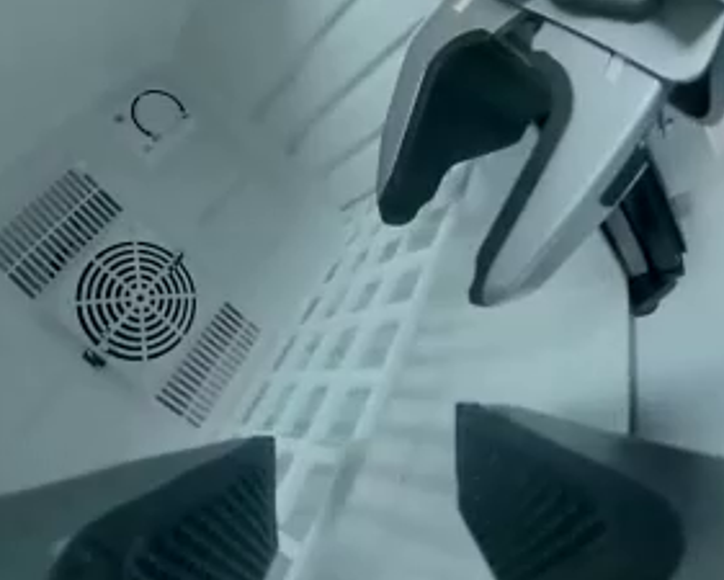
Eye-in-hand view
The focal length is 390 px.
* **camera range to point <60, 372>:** 20 cm.
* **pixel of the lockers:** Lockers not found.
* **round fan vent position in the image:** <142, 302>
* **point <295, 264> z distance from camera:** 32 cm.
